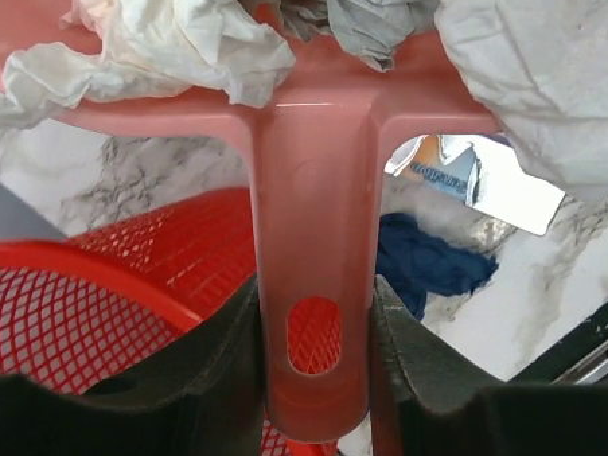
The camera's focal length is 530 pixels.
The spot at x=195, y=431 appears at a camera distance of 2.6 inches.
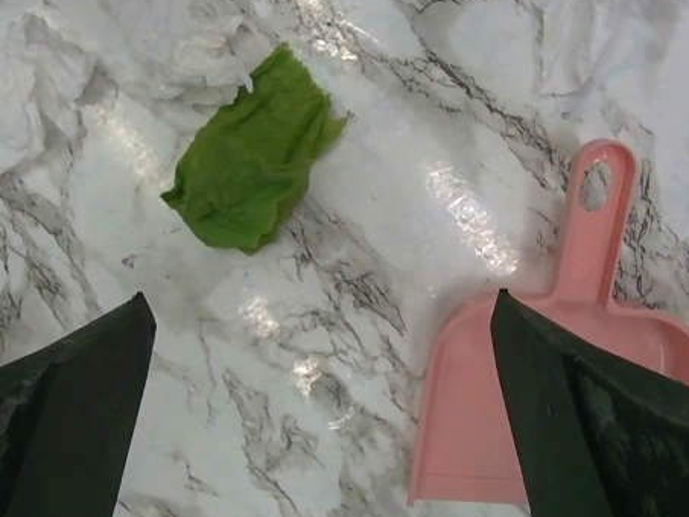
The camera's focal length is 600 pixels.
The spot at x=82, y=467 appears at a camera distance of 4.3 inches.
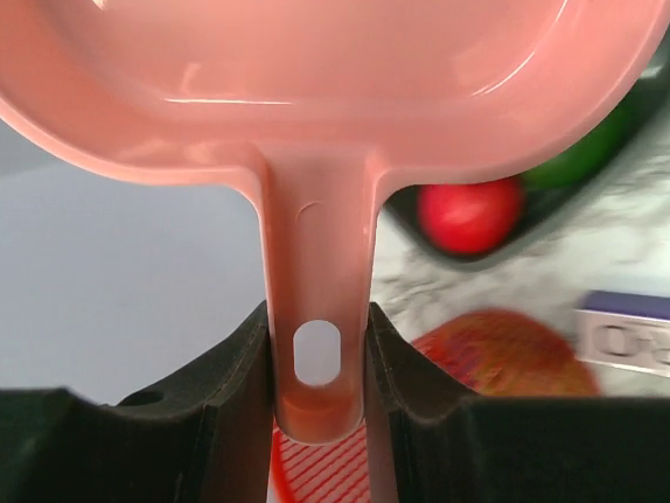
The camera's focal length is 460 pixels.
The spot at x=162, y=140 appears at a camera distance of 4.0 inches.
